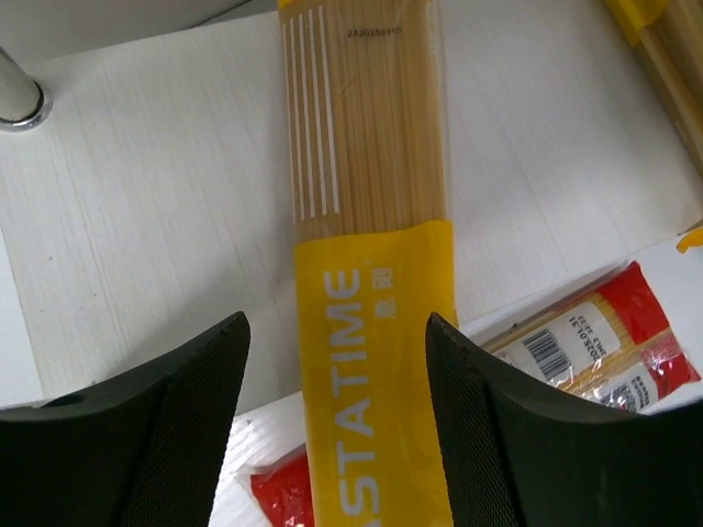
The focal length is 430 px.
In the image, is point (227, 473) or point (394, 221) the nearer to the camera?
point (394, 221)

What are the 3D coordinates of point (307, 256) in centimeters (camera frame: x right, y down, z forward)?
(-2.0, -0.5, 19.2)

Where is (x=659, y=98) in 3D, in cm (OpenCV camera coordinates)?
(18.7, -10.3, 26.0)

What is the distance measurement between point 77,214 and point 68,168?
24 millimetres

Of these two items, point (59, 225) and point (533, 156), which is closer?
point (59, 225)

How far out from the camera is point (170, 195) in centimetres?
20.8

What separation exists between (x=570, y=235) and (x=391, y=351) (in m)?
0.128

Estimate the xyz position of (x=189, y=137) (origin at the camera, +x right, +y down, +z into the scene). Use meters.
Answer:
(-0.082, -0.065, 0.216)

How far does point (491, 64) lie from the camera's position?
251 mm

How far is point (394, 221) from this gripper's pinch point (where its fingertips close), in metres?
0.062

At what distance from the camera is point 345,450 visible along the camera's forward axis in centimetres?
17.4

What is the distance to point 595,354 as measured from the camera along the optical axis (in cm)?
26.6

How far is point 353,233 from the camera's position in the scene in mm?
191

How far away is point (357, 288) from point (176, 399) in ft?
0.348

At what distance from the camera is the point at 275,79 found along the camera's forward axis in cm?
23.0

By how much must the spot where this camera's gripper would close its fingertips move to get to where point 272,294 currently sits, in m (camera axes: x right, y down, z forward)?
(-0.031, -0.004, 0.056)

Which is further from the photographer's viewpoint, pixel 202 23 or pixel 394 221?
pixel 202 23

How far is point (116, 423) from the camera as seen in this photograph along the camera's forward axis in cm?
6.8

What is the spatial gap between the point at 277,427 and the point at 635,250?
230 millimetres

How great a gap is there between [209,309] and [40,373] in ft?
0.246

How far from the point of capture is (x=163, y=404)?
0.275ft

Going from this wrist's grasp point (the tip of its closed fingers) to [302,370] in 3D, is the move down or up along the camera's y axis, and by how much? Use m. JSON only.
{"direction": "down", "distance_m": 0.028}

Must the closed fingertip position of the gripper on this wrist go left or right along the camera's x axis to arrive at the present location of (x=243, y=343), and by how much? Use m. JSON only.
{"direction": "left", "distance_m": 0.030}

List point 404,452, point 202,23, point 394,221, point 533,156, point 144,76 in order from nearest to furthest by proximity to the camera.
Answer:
point 404,452 → point 394,221 → point 144,76 → point 533,156 → point 202,23

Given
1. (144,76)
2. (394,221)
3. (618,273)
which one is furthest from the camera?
(618,273)

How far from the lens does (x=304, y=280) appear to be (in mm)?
192

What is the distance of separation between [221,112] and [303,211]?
0.075 metres
